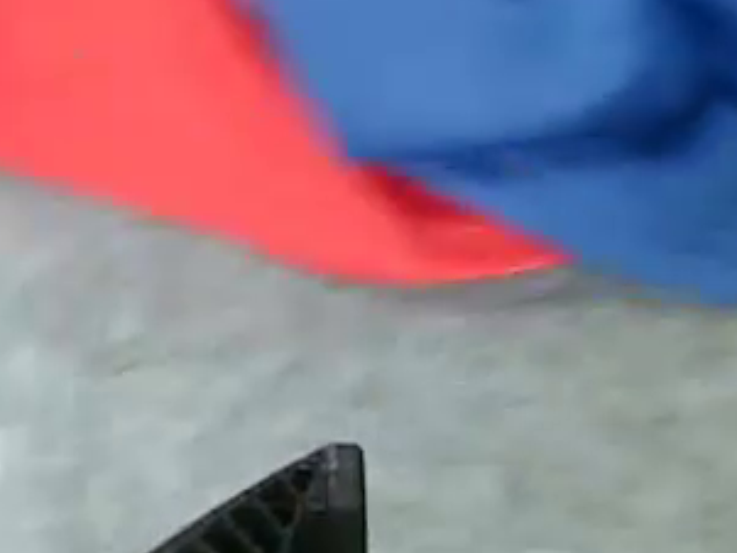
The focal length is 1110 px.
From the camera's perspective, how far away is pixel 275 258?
0.826ft

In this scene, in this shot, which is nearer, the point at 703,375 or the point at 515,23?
the point at 515,23

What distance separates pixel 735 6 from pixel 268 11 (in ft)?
0.302

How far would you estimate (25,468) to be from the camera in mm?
258

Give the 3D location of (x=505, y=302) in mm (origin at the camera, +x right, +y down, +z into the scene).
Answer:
(31, 6, 250)

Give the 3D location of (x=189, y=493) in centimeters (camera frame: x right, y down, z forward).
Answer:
(-4.1, 5.0, 25.7)

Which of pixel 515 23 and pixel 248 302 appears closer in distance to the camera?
pixel 515 23

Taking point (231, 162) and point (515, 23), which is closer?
point (515, 23)

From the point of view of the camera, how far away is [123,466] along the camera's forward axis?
0.257 m

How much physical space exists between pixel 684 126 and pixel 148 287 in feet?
0.401

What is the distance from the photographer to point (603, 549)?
0.252 metres

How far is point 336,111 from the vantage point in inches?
8.64

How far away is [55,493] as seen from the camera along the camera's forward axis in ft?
0.847

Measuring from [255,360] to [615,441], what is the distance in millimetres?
84

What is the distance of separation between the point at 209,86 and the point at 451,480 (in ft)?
0.338

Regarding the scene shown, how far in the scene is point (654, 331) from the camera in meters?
0.248

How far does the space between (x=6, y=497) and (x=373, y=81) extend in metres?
0.129

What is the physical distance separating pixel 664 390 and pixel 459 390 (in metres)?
0.046

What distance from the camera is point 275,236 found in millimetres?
240

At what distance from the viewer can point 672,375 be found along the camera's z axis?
0.249m

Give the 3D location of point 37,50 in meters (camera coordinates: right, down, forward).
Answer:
(-0.071, -0.049, 0.244)
